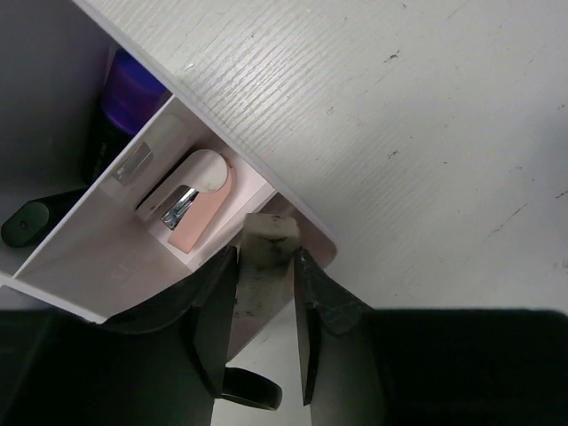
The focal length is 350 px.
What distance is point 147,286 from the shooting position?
0.19 metres

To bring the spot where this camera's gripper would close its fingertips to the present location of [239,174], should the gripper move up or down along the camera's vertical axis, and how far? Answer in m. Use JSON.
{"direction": "up", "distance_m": 0.044}

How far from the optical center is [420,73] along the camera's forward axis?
22.4 cm

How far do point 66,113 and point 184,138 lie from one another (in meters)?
0.05

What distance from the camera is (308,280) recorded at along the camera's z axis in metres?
0.10

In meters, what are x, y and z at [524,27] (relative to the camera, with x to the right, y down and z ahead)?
(0.158, -0.120, 0.219)

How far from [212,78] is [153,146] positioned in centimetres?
10.2

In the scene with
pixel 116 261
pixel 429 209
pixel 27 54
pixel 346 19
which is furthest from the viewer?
pixel 429 209

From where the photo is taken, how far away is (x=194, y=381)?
0.07 metres

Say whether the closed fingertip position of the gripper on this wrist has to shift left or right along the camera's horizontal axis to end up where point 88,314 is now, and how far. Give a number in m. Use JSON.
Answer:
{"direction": "left", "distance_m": 0.075}

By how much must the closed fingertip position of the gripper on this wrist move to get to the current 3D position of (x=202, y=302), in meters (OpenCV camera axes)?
(-0.013, 0.004, -0.064)

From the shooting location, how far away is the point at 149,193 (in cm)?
21.2

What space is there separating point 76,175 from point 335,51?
18.0 centimetres

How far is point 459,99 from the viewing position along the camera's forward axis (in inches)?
8.96

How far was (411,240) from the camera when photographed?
0.24 m

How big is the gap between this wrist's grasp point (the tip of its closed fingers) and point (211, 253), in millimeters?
96

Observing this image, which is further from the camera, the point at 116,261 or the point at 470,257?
the point at 470,257

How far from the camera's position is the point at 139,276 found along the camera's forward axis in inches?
7.61

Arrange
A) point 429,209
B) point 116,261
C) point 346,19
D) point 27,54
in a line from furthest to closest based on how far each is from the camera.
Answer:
point 429,209 → point 346,19 → point 116,261 → point 27,54

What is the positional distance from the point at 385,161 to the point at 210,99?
12.3 cm

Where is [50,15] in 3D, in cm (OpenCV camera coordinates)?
(-7.2, -6.4, 11.0)

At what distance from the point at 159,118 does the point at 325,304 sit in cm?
8.6

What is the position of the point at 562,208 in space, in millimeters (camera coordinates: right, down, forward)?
(200, -6, 242)

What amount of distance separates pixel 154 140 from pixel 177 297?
0.07 meters

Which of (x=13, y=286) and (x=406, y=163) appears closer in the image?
(x=13, y=286)

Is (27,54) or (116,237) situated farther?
(116,237)

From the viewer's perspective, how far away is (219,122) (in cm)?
22.7
